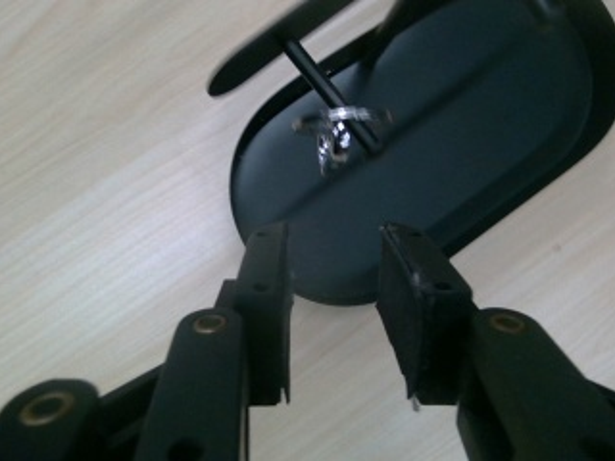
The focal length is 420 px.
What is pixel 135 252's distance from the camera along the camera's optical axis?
28.3 cm

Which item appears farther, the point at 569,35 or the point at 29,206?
the point at 569,35

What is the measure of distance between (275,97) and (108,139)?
0.391 feet

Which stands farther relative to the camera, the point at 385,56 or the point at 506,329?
the point at 385,56

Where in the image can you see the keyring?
(341, 135)

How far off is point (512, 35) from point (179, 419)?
0.35m

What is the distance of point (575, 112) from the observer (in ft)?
1.04

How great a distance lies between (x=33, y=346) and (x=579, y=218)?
399 mm

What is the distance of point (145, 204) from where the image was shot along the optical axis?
28.5 centimetres

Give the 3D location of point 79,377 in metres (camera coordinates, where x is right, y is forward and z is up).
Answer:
(-0.154, 0.276, -0.099)

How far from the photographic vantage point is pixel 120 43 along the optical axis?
286 millimetres

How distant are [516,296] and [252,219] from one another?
19.9 centimetres

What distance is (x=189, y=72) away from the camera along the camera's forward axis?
290 mm

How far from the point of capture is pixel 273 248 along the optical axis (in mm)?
94

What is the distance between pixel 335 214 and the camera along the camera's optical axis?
296 mm

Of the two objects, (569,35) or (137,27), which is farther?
(569,35)

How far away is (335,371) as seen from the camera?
293 mm

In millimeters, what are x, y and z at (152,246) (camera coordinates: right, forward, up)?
(-106, 284, -11)
